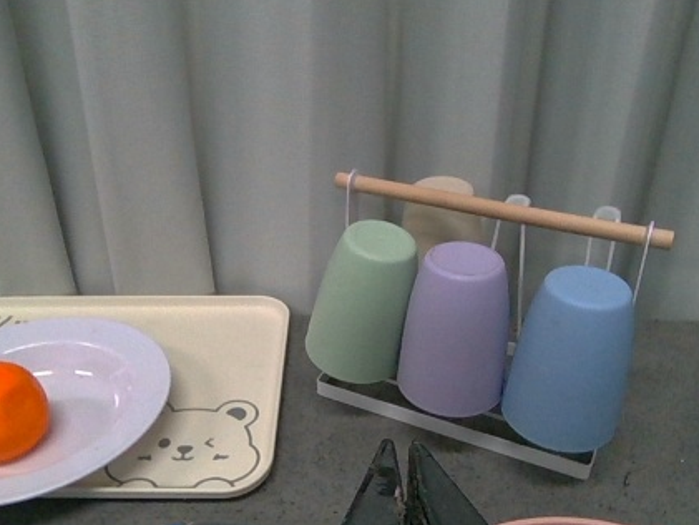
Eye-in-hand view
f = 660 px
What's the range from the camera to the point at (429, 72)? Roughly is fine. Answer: approx. 24 in
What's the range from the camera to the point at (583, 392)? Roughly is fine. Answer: approx. 16 in
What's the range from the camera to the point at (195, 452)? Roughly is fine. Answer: approx. 19 in
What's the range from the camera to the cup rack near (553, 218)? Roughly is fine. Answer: approx. 19 in
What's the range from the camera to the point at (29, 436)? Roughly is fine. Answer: approx. 19 in
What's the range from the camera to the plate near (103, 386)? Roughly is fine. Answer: approx. 22 in
